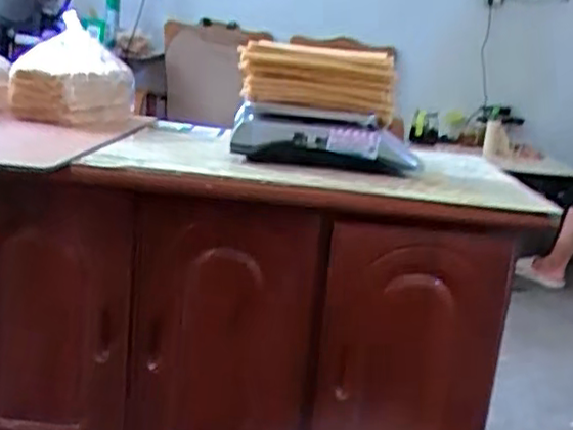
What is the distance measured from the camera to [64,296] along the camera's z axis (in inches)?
43.90

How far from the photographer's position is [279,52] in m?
1.146

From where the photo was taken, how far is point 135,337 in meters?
1.168

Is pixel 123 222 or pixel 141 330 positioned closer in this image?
pixel 123 222

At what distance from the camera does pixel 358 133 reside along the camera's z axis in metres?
1.190

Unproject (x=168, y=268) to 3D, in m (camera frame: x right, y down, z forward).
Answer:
(-0.196, 0.089, 1.131)

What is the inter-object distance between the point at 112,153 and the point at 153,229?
0.466 ft

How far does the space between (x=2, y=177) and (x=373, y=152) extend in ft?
2.024

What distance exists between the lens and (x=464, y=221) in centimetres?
104.8

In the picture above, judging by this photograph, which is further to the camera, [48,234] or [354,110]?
[354,110]

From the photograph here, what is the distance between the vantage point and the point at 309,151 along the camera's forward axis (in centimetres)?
117.8

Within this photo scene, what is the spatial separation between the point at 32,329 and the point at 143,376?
0.201 m

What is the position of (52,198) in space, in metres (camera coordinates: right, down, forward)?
(-0.351, -0.025, 1.030)

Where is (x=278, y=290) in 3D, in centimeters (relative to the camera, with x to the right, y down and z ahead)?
(-1.4, 13.5, 121.0)

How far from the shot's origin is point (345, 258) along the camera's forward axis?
116.4 centimetres

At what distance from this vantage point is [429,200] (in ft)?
3.511

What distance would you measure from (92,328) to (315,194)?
43.6 cm

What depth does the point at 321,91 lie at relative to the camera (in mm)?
1197

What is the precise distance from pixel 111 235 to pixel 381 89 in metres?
0.511

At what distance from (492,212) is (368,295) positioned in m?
0.280

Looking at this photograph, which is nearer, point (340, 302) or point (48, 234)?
point (48, 234)
